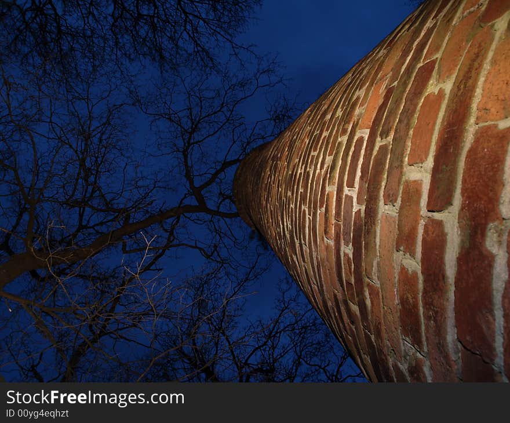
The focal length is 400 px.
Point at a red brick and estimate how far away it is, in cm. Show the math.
Location: (456, 123)
Endpoints: (432, 210), (481, 31)
Size in the image = √((481 - 432)² + (210 - 31)²) = 186 px
Physical size ≈ 24.0 cm
Depth = focal length × physical size / size in the image = 400 × 24.0 / 186 = 51.6 cm
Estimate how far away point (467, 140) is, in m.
0.493
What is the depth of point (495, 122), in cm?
46.4
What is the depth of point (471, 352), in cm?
50.1
